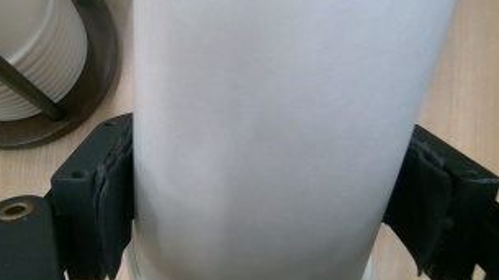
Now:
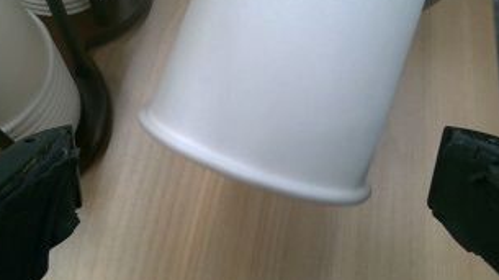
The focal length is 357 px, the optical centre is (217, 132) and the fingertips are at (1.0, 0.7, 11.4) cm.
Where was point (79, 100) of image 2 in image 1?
[84, 32]
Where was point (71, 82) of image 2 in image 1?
[74, 12]
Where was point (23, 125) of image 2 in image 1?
[30, 57]
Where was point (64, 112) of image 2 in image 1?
[71, 44]
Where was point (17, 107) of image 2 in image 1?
[21, 38]
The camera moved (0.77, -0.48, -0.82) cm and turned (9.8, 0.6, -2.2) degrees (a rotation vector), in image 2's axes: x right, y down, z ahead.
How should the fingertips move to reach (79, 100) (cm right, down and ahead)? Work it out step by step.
Match in image 1: (84, 32)
Lens distortion: small
Corrected for the turn = (84, 32) rotated by (-9.8, -0.6, 2.2) degrees = (87, 90)
Shift in y = 90 - 100 = -10 px
Pixels from centre = 90 - 132 = -42 px
Depth = (focal length · move down - pixels from centre · move ahead) / shift = (357 · (-0.48) - (-42) · (-0.82)) / (-10) = (-171.36 - 34.44) / (-10) = -205.8 / (-10) = 20.6 cm
Right of the camera = (x - centre x) · depth / focal length = (79 - 217) · 20.6 / 357 = -8.0 cm
Down from the camera = (y - centre y) · depth / focal length = (100 - 132) · 20.6 / 357 = -1.8 cm
From the fingertips = (right, down, depth) - fingertips = (-8.0, -1.8, 20.6) - (1.0, 0.7, 11.4) = (-9.0, -2.5, 9.2) cm
Between the fingers? no
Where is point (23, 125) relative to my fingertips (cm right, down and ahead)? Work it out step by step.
Match in image 1: (30, 57)
Lens distortion: small
Corrected for the turn = (30, 57) rotated by (-9.8, -0.6, 2.2) degrees = (31, 112)
Shift in y = 112 - 125 = -13 px
Pixels from centre = 112 - 132 = -20 px
Depth = (focal length · move down - pixels from centre · move ahead) / shift = (357 · (-0.48) - (-20) · (-0.82)) / (-13) = (-171.36 - 16.4) / (-13) = -187.76 / (-13) = 14.4 cm
Right of the camera = (x - centre x) · depth / focal length = (23 - 217) · 14.4 / 357 = -7.8 cm
Down from the camera = (y - centre y) · depth / focal length = (125 - 132) · 14.4 / 357 = -0.3 cm
From the fingertips = (right, down, depth) - fingertips = (-7.8, -0.3, 14.4) - (1.0, 0.7, 11.4) = (-8.8, -1.0, 3.0) cm
Between the fingers? no
